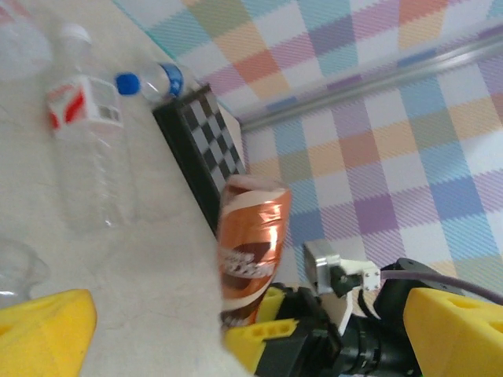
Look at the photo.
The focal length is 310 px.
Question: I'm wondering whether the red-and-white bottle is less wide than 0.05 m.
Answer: no

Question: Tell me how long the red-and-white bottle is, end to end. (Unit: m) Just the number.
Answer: 0.222

